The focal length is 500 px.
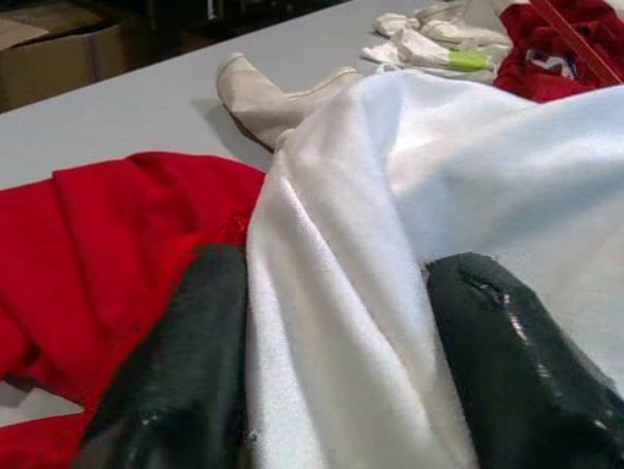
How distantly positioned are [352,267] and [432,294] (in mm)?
15

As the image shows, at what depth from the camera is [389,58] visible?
0.690 metres

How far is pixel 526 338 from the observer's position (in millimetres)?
66

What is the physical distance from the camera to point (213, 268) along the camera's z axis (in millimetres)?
84

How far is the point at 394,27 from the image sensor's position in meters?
0.790

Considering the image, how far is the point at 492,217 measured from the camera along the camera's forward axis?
0.340ft

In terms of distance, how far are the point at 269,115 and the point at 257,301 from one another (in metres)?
0.340

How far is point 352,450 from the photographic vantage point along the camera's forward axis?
0.069 metres

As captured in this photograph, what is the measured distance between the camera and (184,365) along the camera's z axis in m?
0.060

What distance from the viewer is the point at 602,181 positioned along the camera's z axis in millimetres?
99

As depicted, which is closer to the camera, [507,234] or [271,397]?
[271,397]

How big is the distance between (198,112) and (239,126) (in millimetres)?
53

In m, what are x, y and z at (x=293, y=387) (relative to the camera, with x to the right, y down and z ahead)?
(-0.003, 0.023, 0.074)

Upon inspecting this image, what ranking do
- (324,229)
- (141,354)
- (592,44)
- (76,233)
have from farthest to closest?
(592,44) → (76,233) → (324,229) → (141,354)

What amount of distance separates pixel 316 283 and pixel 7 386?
200 mm

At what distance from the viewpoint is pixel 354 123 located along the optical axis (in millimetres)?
112

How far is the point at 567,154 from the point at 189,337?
85 millimetres

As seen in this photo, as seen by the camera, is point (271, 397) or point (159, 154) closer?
point (271, 397)

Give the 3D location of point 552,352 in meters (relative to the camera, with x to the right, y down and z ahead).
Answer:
(0.031, 0.015, 0.064)

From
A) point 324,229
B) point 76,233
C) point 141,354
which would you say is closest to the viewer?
point 141,354

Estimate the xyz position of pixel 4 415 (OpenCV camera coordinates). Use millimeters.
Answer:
(-130, 77, 206)

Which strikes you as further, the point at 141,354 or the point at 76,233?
the point at 76,233

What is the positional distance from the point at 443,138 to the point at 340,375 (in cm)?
6.8
